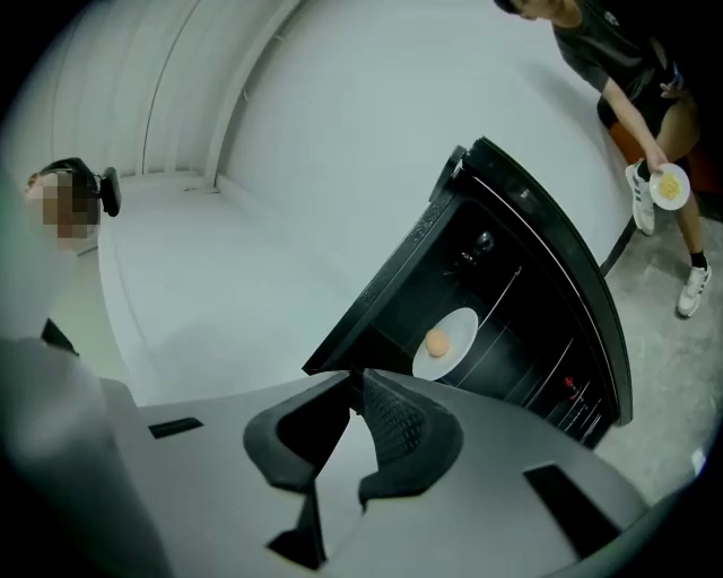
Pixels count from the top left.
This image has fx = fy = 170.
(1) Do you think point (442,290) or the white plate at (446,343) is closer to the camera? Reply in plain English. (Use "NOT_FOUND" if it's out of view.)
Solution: The closer one is the white plate at (446,343).
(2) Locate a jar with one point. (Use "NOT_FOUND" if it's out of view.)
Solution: NOT_FOUND
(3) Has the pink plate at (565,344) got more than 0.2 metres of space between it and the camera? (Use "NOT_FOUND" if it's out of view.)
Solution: NOT_FOUND
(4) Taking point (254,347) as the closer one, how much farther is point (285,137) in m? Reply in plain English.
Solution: 0.269 metres farther.
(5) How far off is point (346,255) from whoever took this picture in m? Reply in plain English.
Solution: It's 1.001 metres away.
